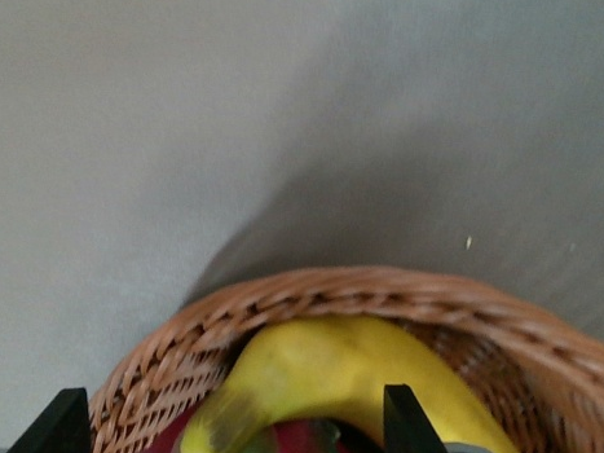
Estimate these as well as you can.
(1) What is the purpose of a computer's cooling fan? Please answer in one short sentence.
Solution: It moves air to carry heat away from the components.
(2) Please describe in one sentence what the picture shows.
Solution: The picture shows a brown wicker basket holding a yellow banana and some partly visible red items, set on a plain grey surface, with black gripper fingers at the lower edge.
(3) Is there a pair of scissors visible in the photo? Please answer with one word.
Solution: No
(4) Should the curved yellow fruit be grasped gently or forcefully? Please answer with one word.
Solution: Gently
(5) What's the distance from my viewpoint to the yellow banana located at (356, 372) in cm?
Solution: 18.0 cm
(6) Which is closer: the wicker basket located at (280, 294), the spot at pixel (559, 418)?
Solution: the wicker basket located at (280, 294)
(7) For this image, determine the depth of the spot at pixel (569, 119). Give it in cm.
Solution: 20.9 cm
